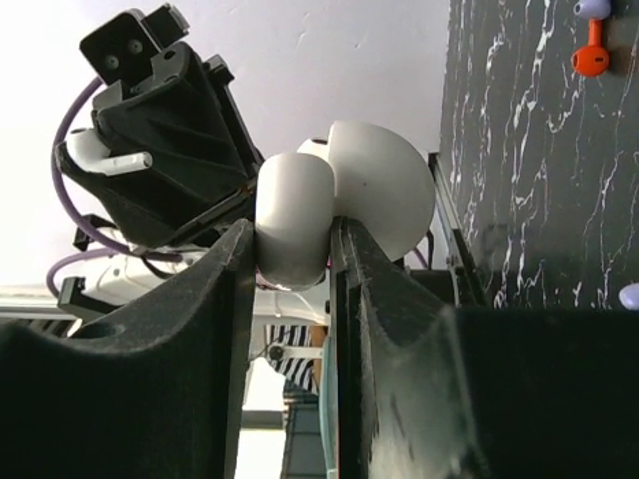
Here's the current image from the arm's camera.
[request] The arm sets a ruler down so it separates the lilac earbud located at [593, 7] from the white pod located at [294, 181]. Which side of the ruler is the lilac earbud located at [593, 7] on in the image, left or right? Format: JSON
[reply] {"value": "right"}
[request] If a sheet slid horizontally across the camera's lens and covered the white pod before the lilac earbud located at [593, 7], which side did it come in from, right or left? Format: JSON
[reply] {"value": "left"}
[request] If the picture were mirrored top-to-bottom, would the white pod then sit nearer the top edge than the lilac earbud located at [593, 7]? Format: JSON
[reply] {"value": "yes"}
[request] Of the statements the lilac earbud located at [593, 7] is nearer or the white pod is nearer, regarding closeness to the lens, which one is an error? Format: JSON
[reply] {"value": "the lilac earbud is nearer"}
